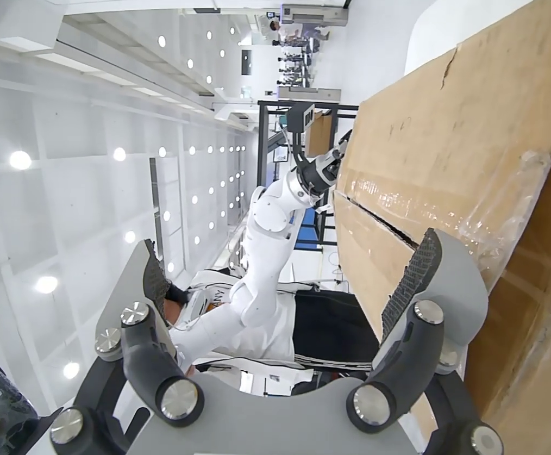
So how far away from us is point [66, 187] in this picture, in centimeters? 335.1 centimeters
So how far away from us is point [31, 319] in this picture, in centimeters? 298.9 centimeters
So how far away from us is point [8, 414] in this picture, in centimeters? 41.3 centimeters
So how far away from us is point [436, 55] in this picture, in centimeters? 43.7 centimeters
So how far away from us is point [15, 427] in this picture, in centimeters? 41.2 centimeters
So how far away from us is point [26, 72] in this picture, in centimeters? 291.0 centimeters
